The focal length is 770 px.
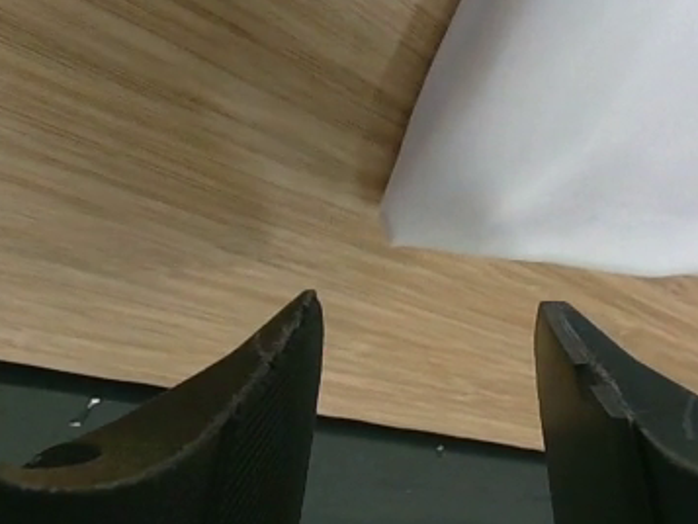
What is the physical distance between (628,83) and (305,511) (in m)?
0.145

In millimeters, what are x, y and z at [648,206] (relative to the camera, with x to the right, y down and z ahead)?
(69, -13, 169)

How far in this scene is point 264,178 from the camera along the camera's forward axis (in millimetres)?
150

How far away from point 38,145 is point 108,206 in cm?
1.7

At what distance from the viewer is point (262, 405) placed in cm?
10.5

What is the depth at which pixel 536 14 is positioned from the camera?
133mm

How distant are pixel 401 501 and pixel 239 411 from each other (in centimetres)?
15.6

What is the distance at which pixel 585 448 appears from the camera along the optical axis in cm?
10.0

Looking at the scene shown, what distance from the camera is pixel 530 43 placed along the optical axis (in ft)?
0.444

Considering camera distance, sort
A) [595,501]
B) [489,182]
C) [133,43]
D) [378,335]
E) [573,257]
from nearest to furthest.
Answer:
[595,501], [133,43], [489,182], [573,257], [378,335]

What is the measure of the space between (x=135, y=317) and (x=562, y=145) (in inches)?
3.63

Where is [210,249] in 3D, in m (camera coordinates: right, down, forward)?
(-0.027, -0.003, 0.156)

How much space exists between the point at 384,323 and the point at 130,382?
0.192 ft

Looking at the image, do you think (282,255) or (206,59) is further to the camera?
(282,255)

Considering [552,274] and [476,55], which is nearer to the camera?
[476,55]

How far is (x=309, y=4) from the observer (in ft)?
0.430

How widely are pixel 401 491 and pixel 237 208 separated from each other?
0.396 ft

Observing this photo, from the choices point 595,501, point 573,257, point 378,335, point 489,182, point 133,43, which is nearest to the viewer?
point 595,501

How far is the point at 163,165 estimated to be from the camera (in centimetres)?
14.1

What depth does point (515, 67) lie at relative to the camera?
137 millimetres

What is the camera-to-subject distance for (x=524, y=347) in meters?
0.217

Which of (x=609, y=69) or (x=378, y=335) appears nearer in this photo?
(x=609, y=69)

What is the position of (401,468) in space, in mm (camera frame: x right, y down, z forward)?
(16, 60, 228)
